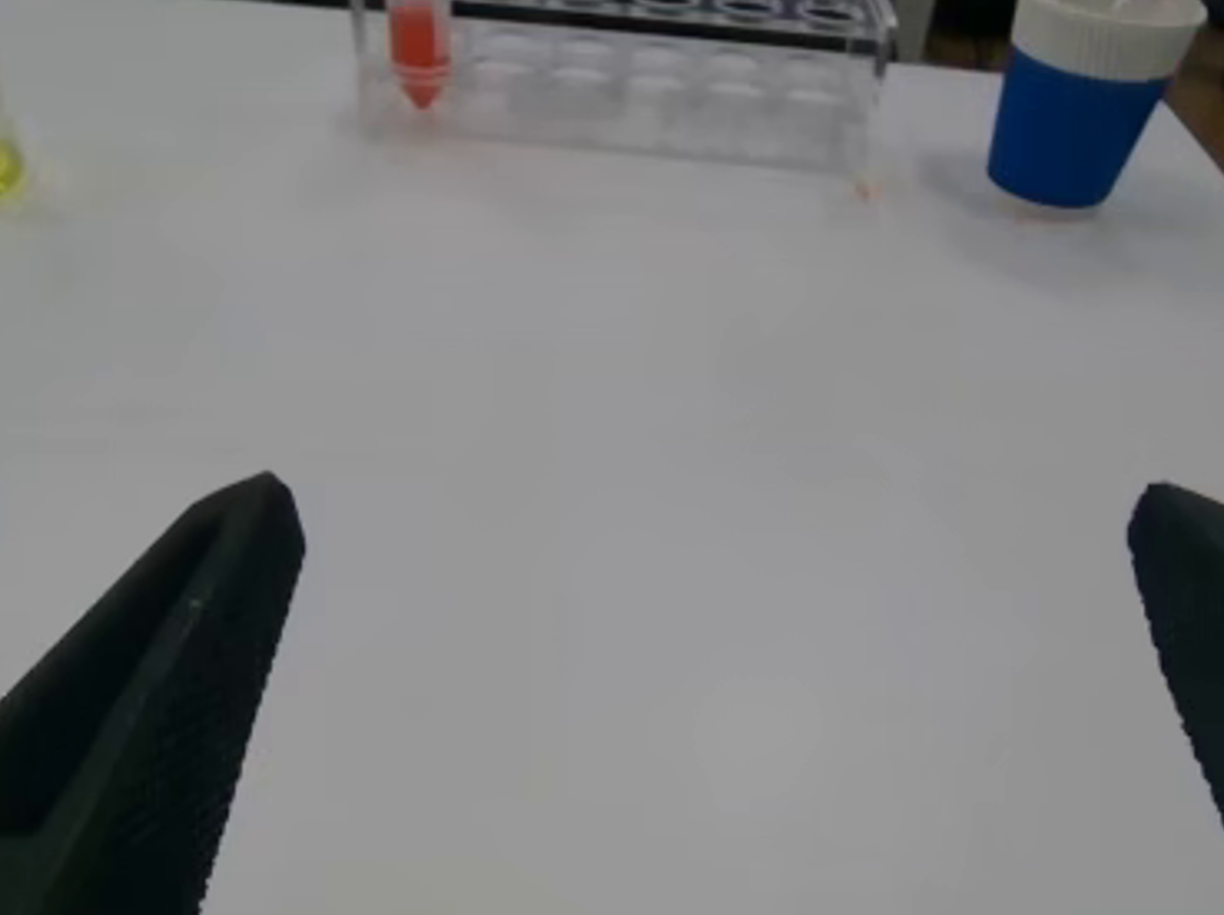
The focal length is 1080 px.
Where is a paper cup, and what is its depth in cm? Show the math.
Location: (1096, 58)
Opposite edges: (1006, 75), (1157, 101)
Size in pixels = √((1157 − 1006)² + (101 − 75)²) = 153 px
Real size ≈ 6.4 cm
Depth = focal length × real size ÷ size in pixels = 1080 × 6.4 ÷ 153 = 45.2 cm
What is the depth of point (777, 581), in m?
0.316
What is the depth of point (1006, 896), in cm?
24.9
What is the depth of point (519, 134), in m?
0.514
